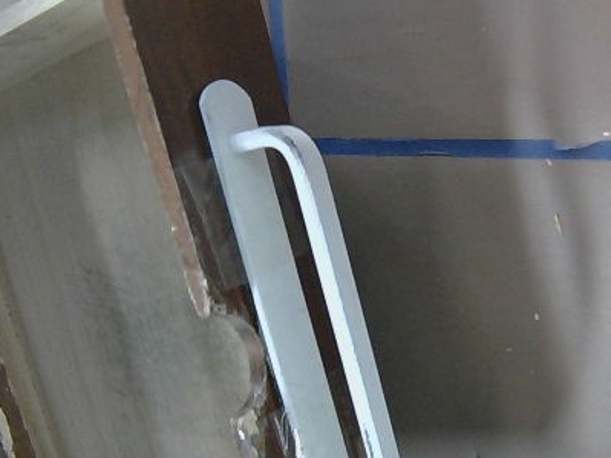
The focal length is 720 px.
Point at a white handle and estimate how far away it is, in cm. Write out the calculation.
Location: (238, 140)
Opposite edges: (262, 327), (358, 300)
Span in the image = √((358 - 262)² + (327 - 300)²) = 100 px
Real span ≈ 3.8 cm
Depth = focal length × real span / span in the image = 720 × 3.8 / 100 = 27.4 cm
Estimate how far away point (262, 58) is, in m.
0.294
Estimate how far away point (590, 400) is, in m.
0.395
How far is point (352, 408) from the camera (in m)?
0.304
